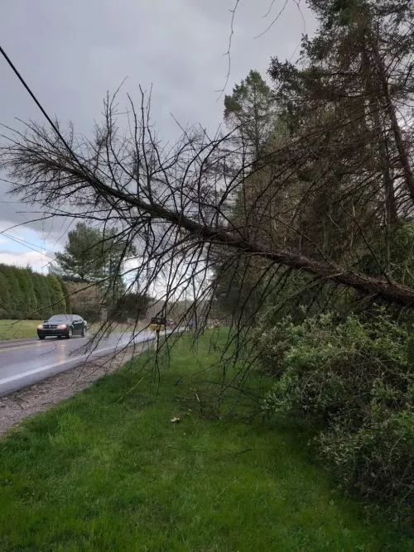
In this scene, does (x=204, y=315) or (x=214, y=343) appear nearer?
(x=204, y=315)

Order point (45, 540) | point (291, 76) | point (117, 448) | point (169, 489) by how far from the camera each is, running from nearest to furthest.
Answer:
point (45, 540) → point (169, 489) → point (117, 448) → point (291, 76)

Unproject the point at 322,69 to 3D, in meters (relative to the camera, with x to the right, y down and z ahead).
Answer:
(1.60, -2.88, 6.09)

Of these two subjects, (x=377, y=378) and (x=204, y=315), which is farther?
(x=377, y=378)

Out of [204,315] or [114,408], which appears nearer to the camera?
[204,315]

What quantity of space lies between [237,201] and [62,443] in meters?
3.56

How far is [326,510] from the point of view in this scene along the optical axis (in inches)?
155

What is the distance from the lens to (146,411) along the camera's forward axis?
22.2 ft

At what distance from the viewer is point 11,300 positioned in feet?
87.8

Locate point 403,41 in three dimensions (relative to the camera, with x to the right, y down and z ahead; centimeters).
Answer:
(198, -236, 441)

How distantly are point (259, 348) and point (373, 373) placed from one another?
161 centimetres

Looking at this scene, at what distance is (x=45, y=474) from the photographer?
4328 mm

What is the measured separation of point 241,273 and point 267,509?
6.82 feet

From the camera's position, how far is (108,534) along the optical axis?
3285mm

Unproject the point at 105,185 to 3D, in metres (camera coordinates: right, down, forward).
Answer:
(-0.67, -0.60, 2.90)

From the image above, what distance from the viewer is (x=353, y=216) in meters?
3.81

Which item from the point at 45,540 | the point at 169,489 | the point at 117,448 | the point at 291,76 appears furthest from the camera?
the point at 291,76

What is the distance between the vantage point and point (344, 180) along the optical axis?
4.86 m

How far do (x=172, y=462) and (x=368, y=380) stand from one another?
228 cm

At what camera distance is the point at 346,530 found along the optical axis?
359 centimetres

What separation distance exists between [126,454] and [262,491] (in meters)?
1.62

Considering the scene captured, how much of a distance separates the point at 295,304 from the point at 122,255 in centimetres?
166

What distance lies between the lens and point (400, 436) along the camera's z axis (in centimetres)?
354
